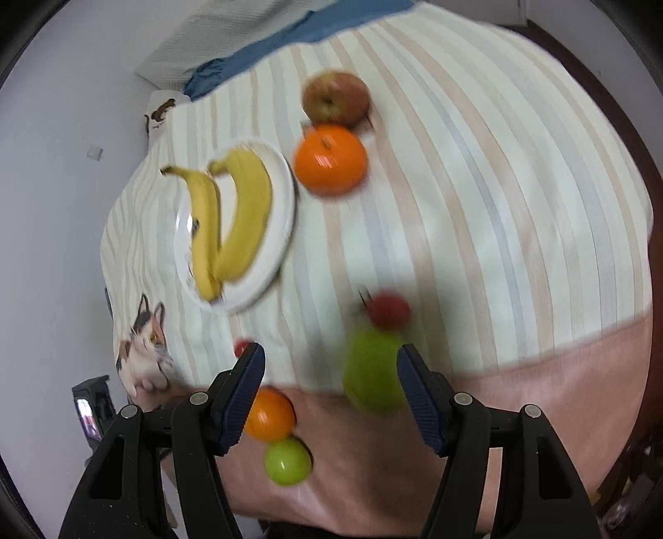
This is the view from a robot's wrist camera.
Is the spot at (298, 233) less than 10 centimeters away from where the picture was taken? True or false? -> false
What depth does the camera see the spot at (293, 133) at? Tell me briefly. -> I'd say 25.2 centimeters.
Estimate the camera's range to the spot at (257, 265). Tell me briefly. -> 26.9 centimeters.
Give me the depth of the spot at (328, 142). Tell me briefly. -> Roughly 19.4 centimeters from the viewpoint.
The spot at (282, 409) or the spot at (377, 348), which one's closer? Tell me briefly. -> The spot at (377, 348) is closer.
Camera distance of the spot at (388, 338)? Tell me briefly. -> It's about 17.7 centimeters away.
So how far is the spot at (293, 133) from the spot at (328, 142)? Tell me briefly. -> About 8.7 centimeters.
